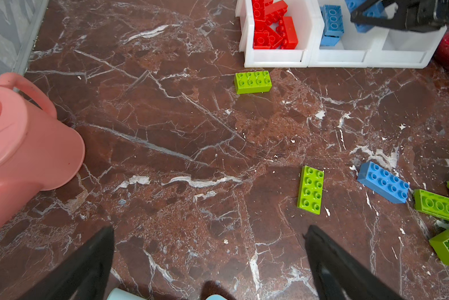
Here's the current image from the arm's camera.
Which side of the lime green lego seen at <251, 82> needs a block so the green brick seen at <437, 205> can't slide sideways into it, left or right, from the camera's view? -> right
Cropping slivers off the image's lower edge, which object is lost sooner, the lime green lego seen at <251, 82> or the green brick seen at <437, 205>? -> the green brick
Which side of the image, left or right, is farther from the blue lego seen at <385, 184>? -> left
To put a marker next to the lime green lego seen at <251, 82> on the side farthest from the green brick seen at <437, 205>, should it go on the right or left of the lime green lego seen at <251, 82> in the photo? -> left
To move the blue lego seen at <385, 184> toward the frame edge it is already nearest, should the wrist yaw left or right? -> left
